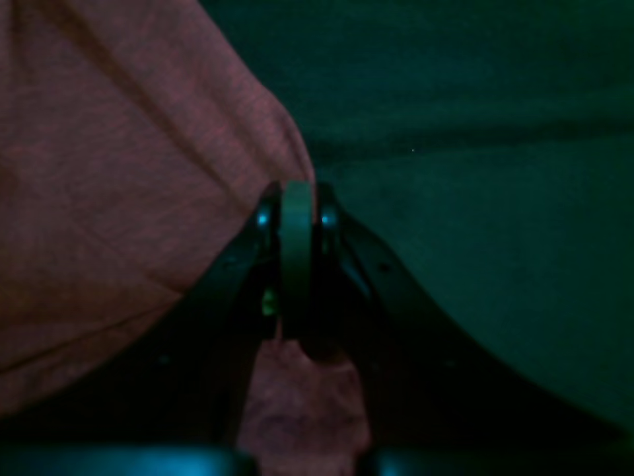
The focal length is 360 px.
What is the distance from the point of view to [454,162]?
159 mm

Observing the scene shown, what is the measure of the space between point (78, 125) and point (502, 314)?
0.19m

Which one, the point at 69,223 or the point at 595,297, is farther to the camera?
the point at 595,297

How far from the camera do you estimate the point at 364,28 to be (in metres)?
0.15

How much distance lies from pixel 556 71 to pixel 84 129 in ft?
0.65

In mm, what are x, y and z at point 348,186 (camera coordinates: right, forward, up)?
(13, 154, 22)

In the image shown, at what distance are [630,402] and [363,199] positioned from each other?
169mm

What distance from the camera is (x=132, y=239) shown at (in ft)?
0.44

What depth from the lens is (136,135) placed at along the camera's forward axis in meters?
0.13

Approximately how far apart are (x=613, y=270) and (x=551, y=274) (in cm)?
3.2

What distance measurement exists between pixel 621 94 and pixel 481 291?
0.11 meters

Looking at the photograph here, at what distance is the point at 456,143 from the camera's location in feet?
0.52

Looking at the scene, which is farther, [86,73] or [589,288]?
[589,288]

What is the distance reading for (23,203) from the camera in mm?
128

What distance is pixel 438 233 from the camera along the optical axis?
161mm

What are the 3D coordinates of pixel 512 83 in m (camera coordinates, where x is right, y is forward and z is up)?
(0.085, 0.159, 0.067)

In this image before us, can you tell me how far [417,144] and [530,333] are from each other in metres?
0.10

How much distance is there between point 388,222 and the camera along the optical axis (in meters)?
0.16

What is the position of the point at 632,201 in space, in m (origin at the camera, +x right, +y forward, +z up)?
(0.147, 0.172, 0.017)

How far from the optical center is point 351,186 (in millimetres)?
155
